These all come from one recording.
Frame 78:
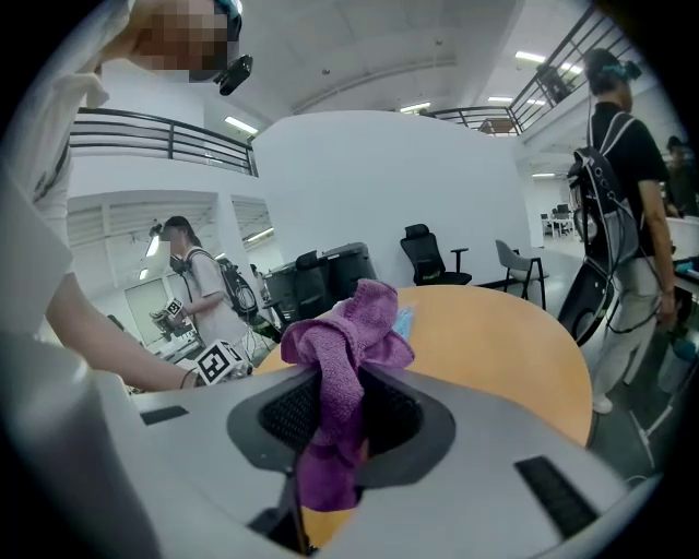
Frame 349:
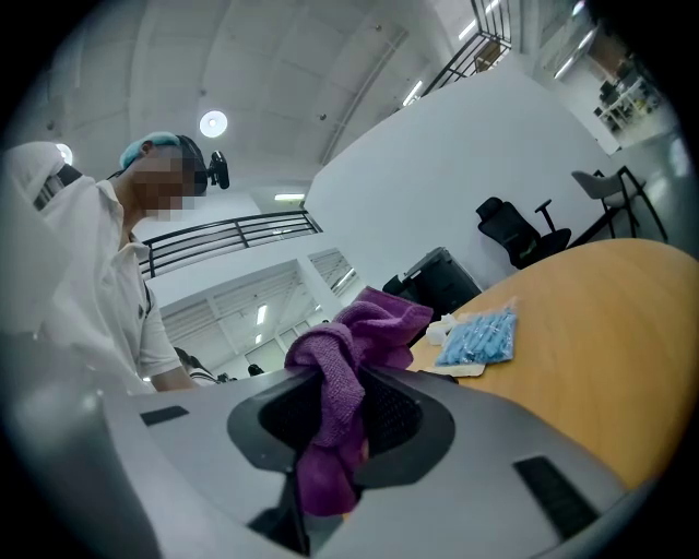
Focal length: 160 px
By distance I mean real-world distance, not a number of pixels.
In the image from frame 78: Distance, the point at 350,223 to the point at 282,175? Around 1.46m.
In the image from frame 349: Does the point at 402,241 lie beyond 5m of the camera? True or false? False.
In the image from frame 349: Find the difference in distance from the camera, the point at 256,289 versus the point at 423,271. 1.52m behind.
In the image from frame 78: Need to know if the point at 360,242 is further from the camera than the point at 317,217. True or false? False.
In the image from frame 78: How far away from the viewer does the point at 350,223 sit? 2.28m from the camera.
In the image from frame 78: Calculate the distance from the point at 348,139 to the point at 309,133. Somewhere around 0.68m.
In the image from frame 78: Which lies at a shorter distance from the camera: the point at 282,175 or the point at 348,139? Should be the point at 348,139.
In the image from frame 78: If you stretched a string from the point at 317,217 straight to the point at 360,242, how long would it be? My estimate is 0.89m.
